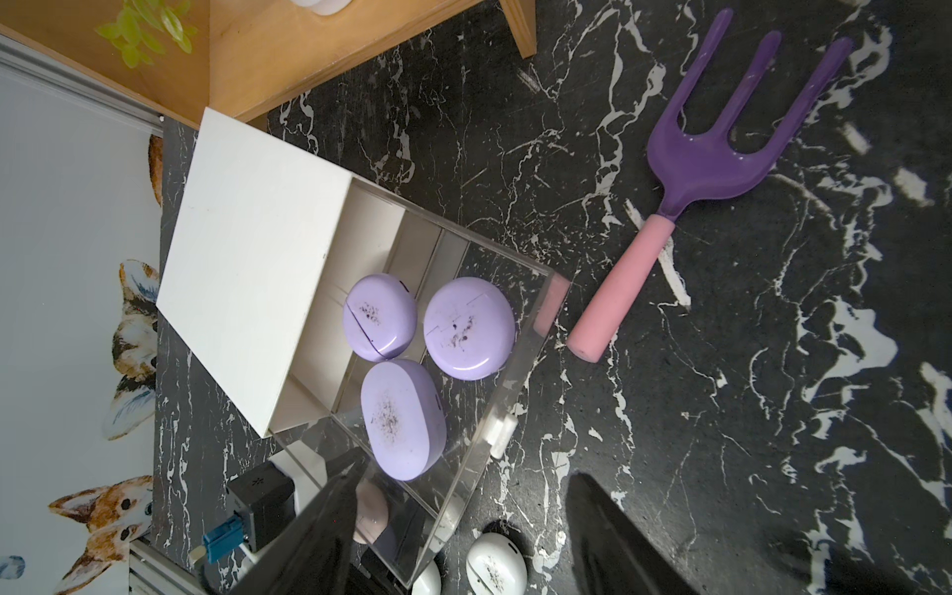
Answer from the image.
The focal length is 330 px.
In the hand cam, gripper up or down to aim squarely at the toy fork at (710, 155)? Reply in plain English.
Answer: For the jaws to point directly at the toy fork at (710, 155), the camera frame direction is up.
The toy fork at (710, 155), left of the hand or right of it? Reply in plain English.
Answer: For alignment with the toy fork at (710, 155), the direction of travel is right.
